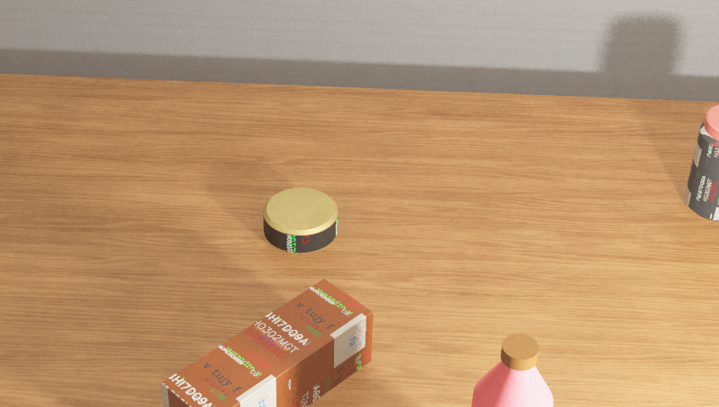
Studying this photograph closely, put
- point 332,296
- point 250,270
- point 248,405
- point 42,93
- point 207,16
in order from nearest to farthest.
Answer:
point 248,405 → point 332,296 → point 250,270 → point 42,93 → point 207,16

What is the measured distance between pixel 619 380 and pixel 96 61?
3.042 ft

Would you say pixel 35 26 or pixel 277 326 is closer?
pixel 277 326

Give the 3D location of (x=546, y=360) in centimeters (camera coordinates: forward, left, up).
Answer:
(129.7, -19.2, -16.2)

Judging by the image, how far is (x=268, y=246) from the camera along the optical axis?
4.689 ft

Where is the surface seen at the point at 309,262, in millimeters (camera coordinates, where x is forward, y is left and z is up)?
(1409, 56, -66)

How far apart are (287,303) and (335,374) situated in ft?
0.278

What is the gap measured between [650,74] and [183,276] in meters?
0.784

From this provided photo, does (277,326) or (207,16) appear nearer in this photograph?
(277,326)

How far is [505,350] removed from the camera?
1024 mm

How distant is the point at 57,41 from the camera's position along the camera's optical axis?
180.5cm

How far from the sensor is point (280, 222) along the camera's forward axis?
55.42 inches

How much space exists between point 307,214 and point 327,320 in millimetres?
214

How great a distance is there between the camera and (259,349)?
1202mm

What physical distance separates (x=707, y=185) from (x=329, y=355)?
51.6 cm

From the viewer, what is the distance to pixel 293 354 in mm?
1199

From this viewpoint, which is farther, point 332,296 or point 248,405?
point 332,296

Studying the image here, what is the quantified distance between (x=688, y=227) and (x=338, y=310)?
1.540 feet

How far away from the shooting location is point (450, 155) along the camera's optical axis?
1573mm

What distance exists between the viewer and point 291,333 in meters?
1.220

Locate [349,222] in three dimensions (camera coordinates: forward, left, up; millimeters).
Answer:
(1466, 11, -22)

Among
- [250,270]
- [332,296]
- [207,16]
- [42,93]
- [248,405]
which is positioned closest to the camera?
[248,405]

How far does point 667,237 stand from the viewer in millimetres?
1457
